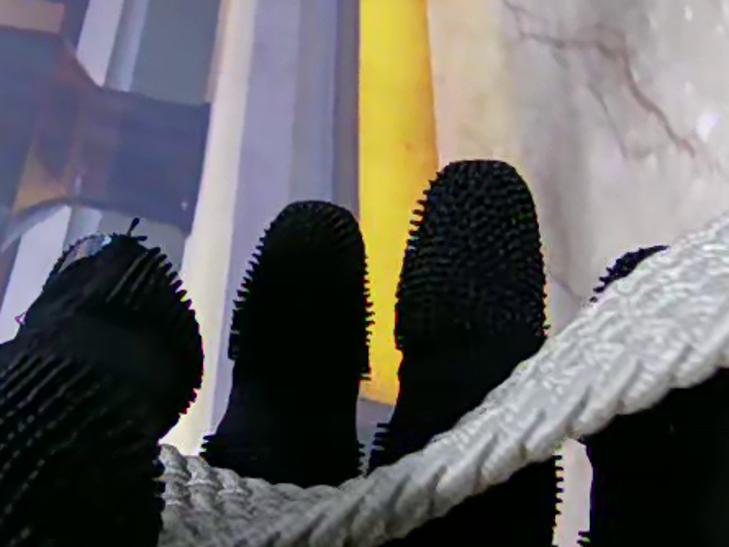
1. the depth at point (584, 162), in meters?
0.426 meters.
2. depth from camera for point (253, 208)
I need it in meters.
0.589 meters.
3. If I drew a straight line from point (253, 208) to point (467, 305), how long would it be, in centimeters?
48.0 centimeters.
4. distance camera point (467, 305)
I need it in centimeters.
11.9 centimeters.
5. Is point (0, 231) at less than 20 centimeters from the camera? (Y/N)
N.
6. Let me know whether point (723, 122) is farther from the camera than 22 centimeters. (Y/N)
Y.
